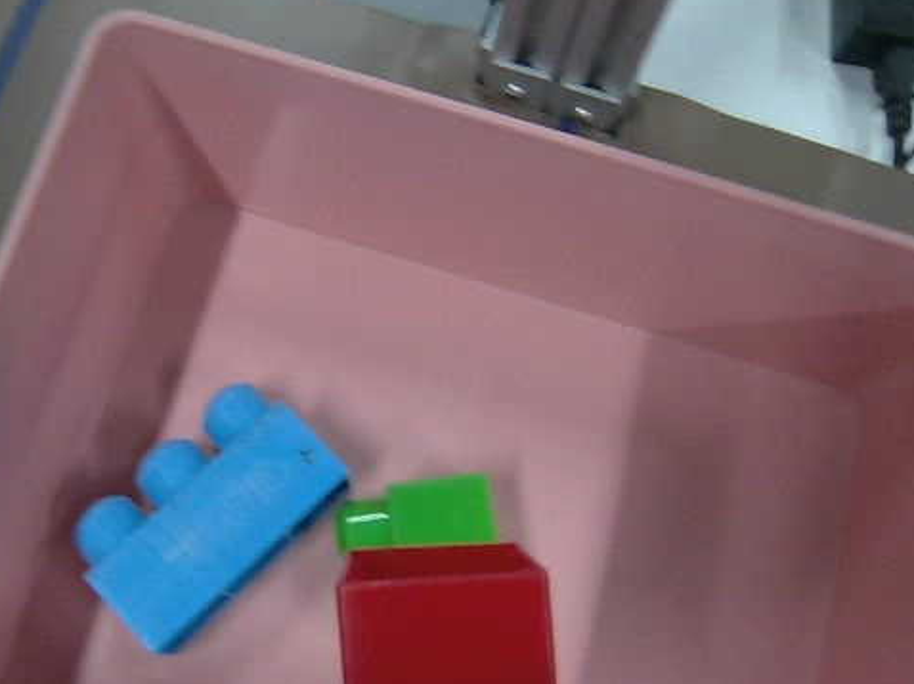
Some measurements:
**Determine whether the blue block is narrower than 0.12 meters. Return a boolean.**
true

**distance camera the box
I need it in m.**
0.374 meters

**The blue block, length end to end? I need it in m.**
0.094 meters

